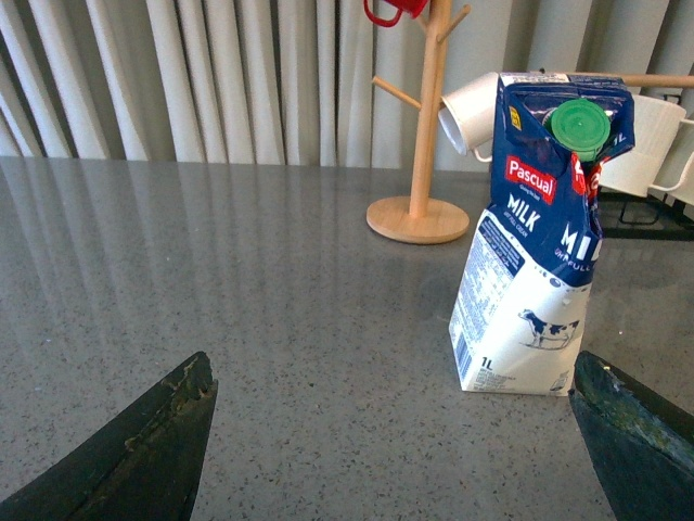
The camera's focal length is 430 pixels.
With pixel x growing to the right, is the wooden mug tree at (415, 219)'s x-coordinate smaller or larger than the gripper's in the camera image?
Larger

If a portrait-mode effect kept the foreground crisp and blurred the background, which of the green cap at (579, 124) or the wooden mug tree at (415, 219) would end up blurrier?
The wooden mug tree

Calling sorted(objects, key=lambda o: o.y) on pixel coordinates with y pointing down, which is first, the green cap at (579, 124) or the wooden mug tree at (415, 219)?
The green cap

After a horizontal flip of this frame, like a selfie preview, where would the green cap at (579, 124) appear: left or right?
Left

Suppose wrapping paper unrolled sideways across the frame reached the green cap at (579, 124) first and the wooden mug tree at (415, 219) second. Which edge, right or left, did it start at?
Right

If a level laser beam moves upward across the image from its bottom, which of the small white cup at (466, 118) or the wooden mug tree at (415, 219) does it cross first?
The wooden mug tree

